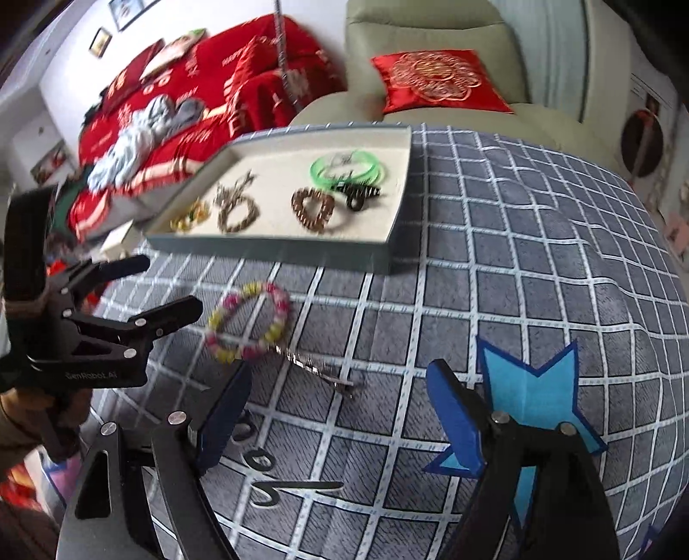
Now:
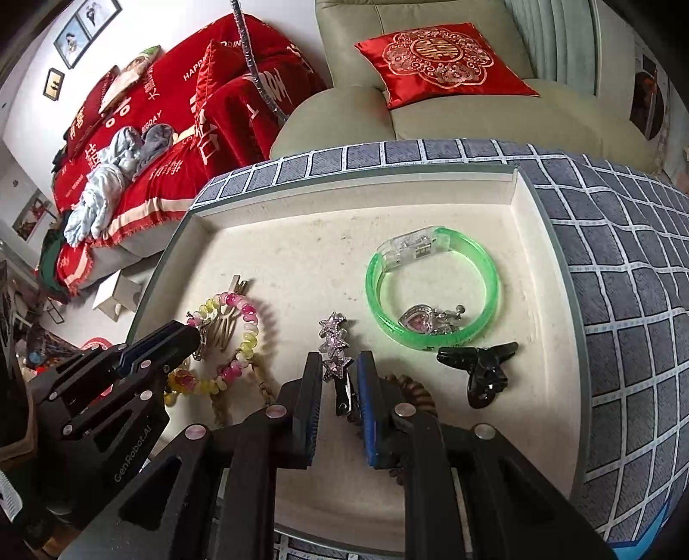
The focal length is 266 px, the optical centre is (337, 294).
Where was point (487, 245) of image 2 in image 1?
[385, 162]
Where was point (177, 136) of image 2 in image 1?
[208, 112]
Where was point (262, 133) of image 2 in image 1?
[282, 119]
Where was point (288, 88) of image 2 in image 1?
[311, 87]
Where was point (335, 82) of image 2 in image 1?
[349, 87]
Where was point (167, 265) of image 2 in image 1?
[207, 168]
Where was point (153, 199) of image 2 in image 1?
[179, 160]
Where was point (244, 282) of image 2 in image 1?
[253, 175]
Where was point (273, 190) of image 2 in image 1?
[280, 135]
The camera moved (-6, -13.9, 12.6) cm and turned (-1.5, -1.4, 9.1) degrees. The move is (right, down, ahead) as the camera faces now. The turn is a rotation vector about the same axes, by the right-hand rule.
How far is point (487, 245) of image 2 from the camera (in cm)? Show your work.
In image 1: (385, 162)
Lens distortion: too large to triangulate
Depth: about 15.0 cm
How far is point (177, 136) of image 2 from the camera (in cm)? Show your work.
In image 1: (208, 112)
Lens distortion: too large to triangulate
Depth: about 99.3 cm
